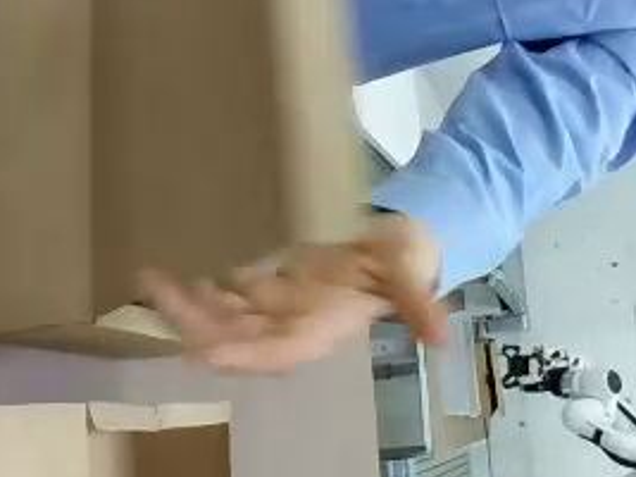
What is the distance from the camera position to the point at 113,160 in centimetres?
43.8

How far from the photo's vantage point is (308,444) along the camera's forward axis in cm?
95.8

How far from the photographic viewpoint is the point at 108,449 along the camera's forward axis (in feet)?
1.92

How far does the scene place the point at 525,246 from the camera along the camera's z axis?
369.0 cm

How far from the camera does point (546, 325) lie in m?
3.60

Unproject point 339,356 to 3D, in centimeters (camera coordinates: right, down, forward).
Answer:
(2.8, 15.2, 111.4)

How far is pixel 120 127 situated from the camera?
17.07 inches

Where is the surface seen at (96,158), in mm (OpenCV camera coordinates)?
(-120, -45, 460)

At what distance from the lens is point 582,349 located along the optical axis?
353.3 cm

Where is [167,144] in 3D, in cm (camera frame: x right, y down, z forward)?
(-6.7, -4.3, 38.6)

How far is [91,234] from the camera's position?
1.482ft

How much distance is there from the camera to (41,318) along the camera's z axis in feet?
1.48
